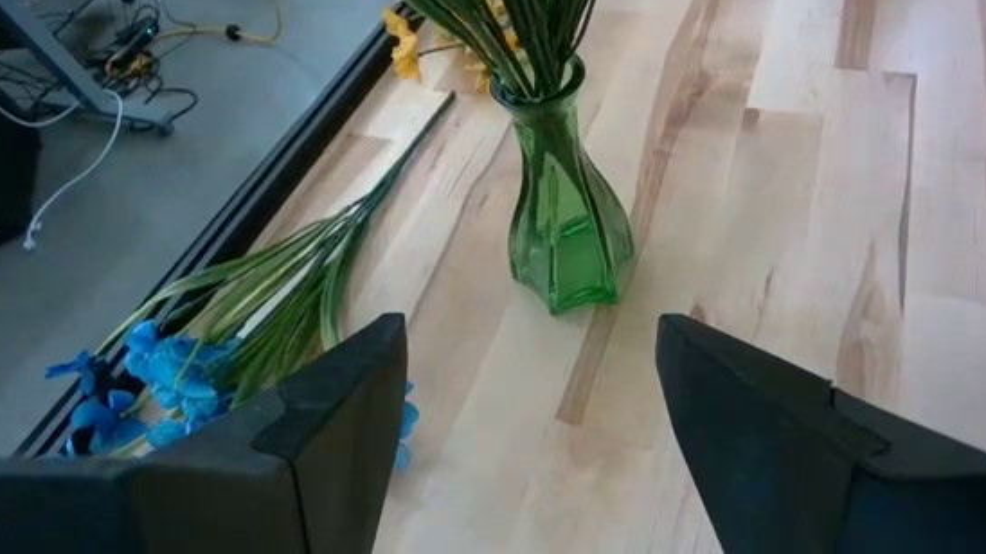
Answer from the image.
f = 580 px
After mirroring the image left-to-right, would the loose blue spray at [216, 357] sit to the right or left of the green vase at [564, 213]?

right

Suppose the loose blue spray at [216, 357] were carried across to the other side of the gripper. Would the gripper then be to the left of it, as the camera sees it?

yes

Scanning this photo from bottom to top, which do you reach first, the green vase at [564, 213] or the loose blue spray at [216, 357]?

the loose blue spray

